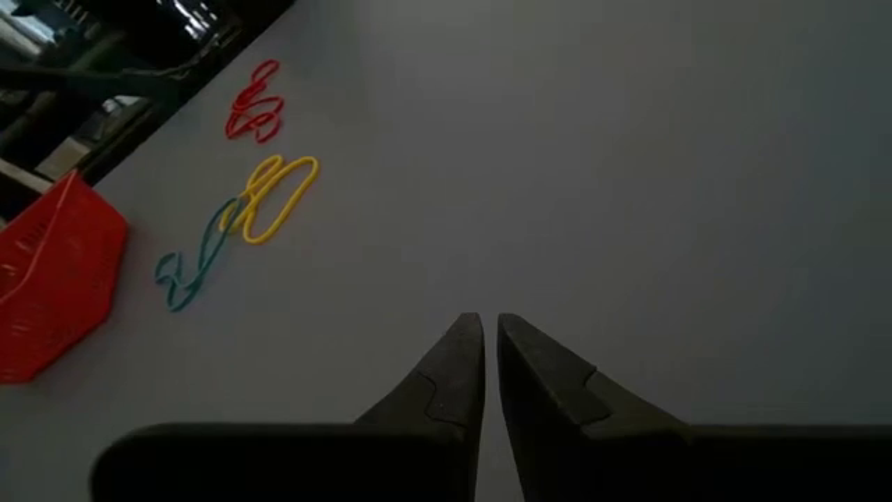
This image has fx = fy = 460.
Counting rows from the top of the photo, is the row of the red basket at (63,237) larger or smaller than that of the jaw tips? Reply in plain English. The row number is smaller for the red basket at (63,237).
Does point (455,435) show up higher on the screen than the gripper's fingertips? No.
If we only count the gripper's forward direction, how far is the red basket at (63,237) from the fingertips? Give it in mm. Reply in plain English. The approach-axis offset between the TCP and the red basket at (63,237) is 213 millimeters.
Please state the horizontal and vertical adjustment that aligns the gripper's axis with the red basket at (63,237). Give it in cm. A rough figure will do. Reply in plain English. The sideways and vertical offset from the gripper's axis to the red basket at (63,237) is 29 centimeters left and 5 centimeters down.
